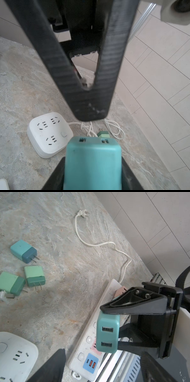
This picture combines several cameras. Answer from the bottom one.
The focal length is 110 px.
the plug at <108, 334> distance from lens = 12 centimeters.
